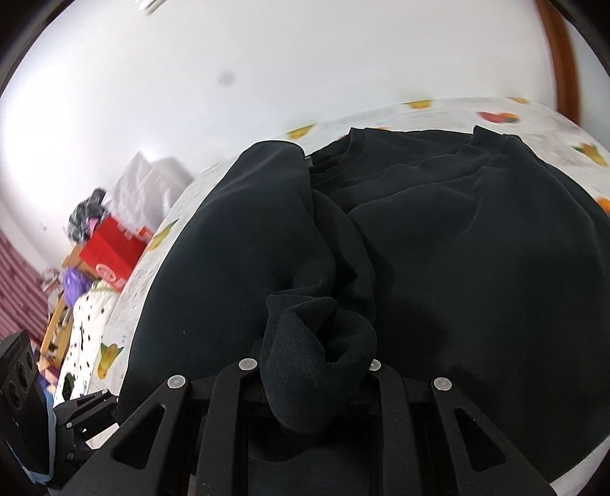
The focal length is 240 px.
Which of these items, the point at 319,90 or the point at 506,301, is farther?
the point at 319,90

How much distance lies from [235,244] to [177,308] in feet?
0.18

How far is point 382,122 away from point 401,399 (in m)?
0.39

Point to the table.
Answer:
(541,126)

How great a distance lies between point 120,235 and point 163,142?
308 mm

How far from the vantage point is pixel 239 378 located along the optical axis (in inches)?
2.82

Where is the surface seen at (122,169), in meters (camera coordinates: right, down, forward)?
(-0.616, -0.291, 0.551)

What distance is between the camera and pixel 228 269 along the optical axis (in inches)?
5.27

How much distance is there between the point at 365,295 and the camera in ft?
0.43

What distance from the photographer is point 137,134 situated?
0.46m

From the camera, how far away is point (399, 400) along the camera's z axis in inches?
2.37

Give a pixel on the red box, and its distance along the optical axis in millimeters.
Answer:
(111,255), 519 millimeters

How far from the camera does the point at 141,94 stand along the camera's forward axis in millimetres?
368

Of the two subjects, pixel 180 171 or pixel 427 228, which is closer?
pixel 427 228

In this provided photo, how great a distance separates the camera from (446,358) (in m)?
0.10

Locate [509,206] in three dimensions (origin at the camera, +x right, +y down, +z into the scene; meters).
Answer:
(0.149, -0.038, 0.125)

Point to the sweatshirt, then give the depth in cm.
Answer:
(476,248), 12.9 cm

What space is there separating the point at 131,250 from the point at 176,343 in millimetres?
665

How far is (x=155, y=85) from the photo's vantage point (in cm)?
35.7

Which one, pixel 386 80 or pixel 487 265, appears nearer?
pixel 487 265
